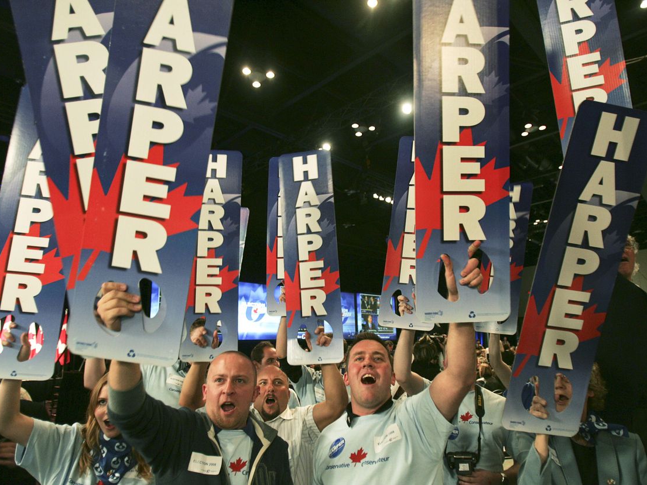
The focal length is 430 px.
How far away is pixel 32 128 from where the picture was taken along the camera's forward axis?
6.68 ft

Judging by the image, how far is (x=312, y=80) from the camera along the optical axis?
702 cm

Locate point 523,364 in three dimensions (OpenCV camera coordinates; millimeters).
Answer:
(732, 449, 1600)

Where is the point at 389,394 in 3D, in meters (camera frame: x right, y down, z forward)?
(0.33, 0.75, 2.16)

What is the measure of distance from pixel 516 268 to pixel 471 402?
0.91 meters

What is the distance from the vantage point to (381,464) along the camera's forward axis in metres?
1.88

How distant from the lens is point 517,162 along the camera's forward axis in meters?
9.47

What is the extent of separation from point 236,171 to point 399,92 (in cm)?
470

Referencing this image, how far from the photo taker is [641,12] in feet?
18.0

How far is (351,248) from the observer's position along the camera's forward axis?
545 inches

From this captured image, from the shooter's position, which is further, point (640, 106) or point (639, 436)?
point (640, 106)

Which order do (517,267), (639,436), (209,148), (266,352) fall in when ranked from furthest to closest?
(266,352) → (517,267) → (639,436) → (209,148)

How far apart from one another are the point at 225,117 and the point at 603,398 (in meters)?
7.25

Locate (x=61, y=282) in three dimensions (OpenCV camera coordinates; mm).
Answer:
(-1183, 182, 1939)

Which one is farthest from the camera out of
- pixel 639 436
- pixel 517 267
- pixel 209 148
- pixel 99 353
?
pixel 517 267

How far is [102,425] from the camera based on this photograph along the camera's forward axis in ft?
6.76

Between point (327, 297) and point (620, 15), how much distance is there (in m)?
5.66

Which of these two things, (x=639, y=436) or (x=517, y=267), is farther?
(x=517, y=267)

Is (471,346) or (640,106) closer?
(471,346)

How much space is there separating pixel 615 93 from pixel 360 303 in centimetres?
1318

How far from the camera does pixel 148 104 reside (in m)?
1.30

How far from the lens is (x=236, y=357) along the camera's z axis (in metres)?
2.07

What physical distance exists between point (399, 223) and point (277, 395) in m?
1.43
